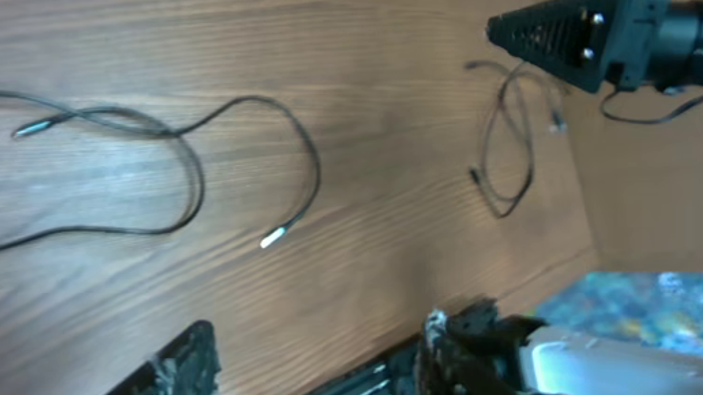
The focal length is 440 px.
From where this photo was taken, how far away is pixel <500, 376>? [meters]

0.502 m

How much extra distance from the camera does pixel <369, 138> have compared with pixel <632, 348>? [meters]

0.200 m

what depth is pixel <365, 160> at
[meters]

0.628 m

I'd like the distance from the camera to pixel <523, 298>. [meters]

0.810 m

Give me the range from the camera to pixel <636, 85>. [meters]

0.309 m

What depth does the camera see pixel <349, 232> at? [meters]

0.592 m

